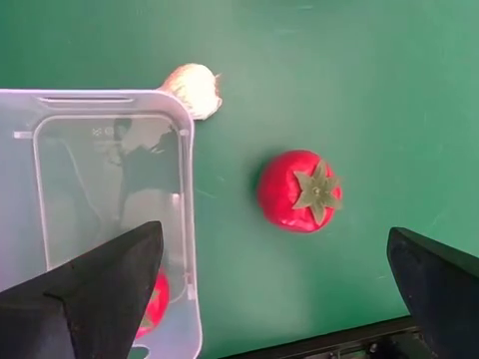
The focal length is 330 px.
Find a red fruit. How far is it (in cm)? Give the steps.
Pixel: (299, 193)
Opposite edges: (269, 163), (328, 222)
Apparent span = sqrt((328 - 269)^2 + (222 - 163)^2) = 83 px
Actual span ≈ 6.6 cm
Distance = focal length * actual span / apparent span = 330 * 6.6 / 83 = 26.2 cm
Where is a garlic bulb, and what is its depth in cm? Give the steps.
Pixel: (191, 84)
Opposite edges: (174, 70), (217, 107)
Apparent span = sqrt((217 - 174)^2 + (107 - 70)^2) = 57 px
Actual span ≈ 4.3 cm
Distance = focal length * actual span / apparent span = 330 * 4.3 / 57 = 24.9 cm
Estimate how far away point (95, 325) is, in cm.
6.8
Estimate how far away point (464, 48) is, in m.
0.320
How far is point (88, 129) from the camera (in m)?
0.272
